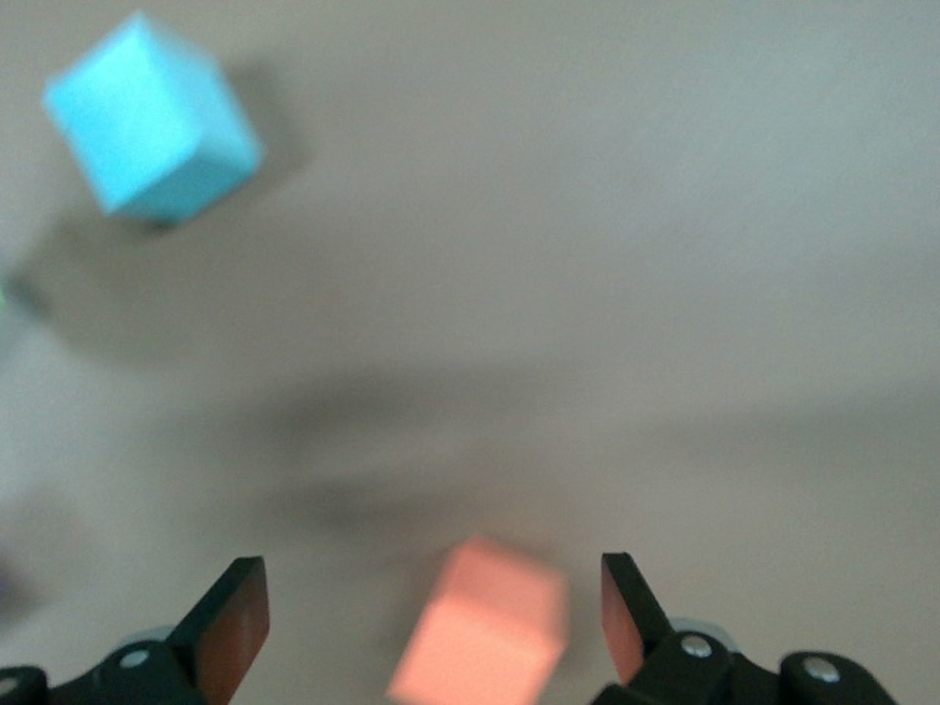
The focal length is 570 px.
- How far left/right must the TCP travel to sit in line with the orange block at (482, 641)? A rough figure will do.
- right by 16 mm
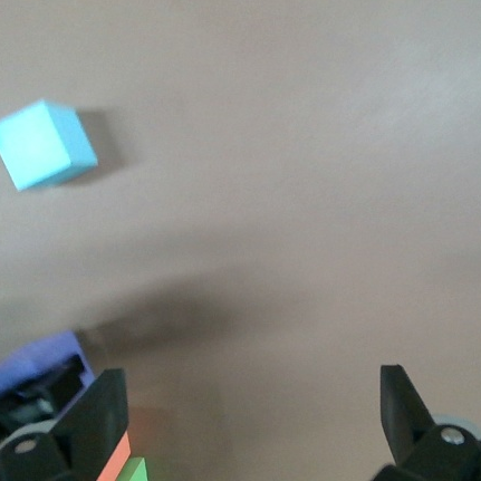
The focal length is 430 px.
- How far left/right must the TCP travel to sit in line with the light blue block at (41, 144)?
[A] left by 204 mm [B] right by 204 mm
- A
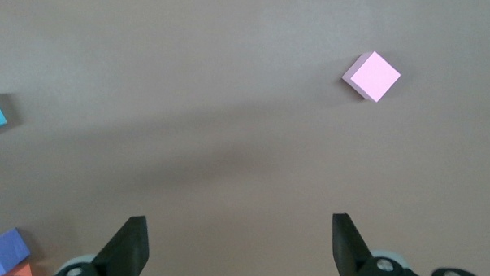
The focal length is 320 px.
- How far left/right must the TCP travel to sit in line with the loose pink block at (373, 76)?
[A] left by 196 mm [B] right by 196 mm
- B
